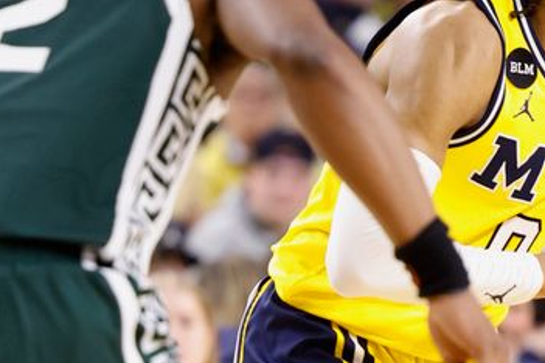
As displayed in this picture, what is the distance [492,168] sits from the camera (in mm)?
7721

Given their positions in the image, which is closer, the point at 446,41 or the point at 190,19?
the point at 190,19

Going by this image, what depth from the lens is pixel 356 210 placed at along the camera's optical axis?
704cm

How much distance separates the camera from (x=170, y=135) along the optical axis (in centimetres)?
570

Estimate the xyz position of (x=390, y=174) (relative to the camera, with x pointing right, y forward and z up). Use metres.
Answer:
(0.18, 5.38, 0.01)

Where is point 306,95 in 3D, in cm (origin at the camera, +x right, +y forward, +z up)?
(5, 536, 13)

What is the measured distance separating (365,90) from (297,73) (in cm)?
11

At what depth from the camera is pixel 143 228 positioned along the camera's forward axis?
570 cm

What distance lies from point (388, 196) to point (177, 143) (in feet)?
1.52

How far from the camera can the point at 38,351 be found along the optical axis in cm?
531

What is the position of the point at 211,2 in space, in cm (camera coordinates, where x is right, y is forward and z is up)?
(-10, 569, 28)

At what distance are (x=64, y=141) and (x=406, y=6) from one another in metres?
2.50

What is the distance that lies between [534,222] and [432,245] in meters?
2.63

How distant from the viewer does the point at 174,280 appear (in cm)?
1141

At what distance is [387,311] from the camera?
7.74 metres

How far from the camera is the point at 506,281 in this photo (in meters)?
7.33

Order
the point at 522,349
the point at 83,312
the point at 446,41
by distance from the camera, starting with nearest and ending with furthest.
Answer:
1. the point at 83,312
2. the point at 446,41
3. the point at 522,349

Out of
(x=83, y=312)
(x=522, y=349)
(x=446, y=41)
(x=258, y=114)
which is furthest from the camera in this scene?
(x=258, y=114)

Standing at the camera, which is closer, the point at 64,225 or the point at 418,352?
the point at 64,225

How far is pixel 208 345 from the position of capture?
37.1 feet

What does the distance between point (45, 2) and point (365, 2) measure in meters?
13.2

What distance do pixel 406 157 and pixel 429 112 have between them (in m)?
1.89

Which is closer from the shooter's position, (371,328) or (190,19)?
(190,19)
